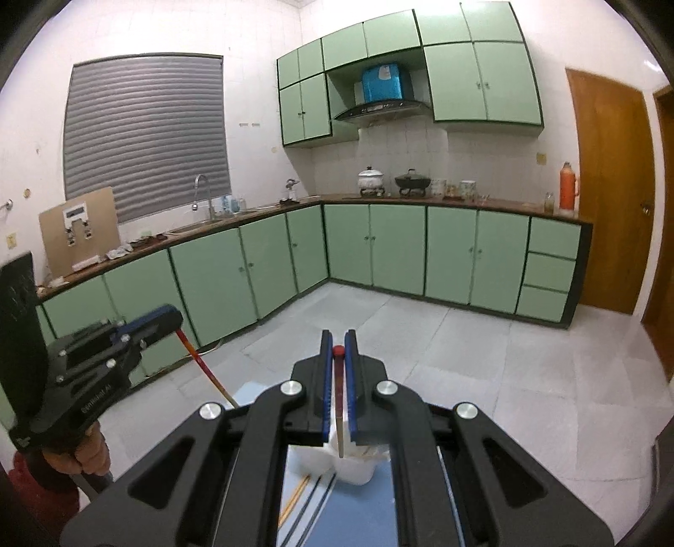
Q: is the camera less than 0.45 meters away from the grey tiled floor @ <527, 370>
Answer in JSON.
A: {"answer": false}
Q: What is the direct line distance between the spot at <259, 331> and the spot at <313, 97>, in metres? No need to be exact. Answer in JSON.
A: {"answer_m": 2.1}
Q: From the camera's point of view, how much farther is the spot at <288, 110> than the white holder @ <356, 467>, in metres? No need to be exact. Answer in JSON.
A: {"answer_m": 1.9}
Q: So how far away from us is the spot at <124, 234> in this picture, in metres? No need to be exact. Answer in JSON.
A: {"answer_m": 1.4}
Q: How far is the spot at <259, 331> from where the picture was taken, in metres? No need to be exact. Answer in JSON.
A: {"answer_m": 1.8}
Q: Compare the spot at <222, 153> with the spot at <290, 134>: which one is closer to the camera? Answer in JSON.
A: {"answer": "spot at <222, 153>"}
Q: In this picture, how far from the camera is the spot at <313, 97>, in metres? No need to be exact. Answer in JSON.
A: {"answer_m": 1.9}
